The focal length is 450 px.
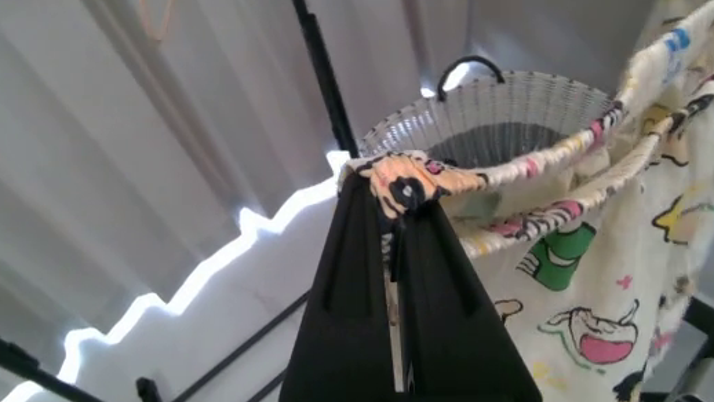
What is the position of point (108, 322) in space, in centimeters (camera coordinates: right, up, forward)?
(-75.8, -37.0, 133.8)

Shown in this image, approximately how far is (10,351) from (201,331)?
598 millimetres

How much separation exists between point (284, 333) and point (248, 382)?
0.489 ft

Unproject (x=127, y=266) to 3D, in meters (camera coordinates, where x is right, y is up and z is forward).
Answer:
(-0.677, -0.192, 1.295)

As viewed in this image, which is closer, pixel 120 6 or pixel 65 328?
pixel 120 6

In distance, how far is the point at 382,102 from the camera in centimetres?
160.7

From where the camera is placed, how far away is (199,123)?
1214 mm

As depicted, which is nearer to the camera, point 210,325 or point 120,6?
point 120,6

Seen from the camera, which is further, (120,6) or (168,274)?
(168,274)

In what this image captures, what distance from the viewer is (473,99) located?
3.354 feet

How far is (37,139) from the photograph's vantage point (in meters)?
0.982

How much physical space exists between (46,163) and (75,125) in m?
0.111

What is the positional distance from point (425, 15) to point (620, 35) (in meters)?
0.602

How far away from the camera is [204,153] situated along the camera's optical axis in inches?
50.27

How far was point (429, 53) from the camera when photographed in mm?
1639

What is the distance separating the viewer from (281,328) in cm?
123.6

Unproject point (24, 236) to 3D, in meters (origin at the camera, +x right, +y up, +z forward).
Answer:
(-0.829, -0.088, 1.081)

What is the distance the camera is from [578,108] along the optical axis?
953 millimetres

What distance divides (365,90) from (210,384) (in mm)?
1017

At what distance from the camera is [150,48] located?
103.7 centimetres

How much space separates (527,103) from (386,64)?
24.60 inches
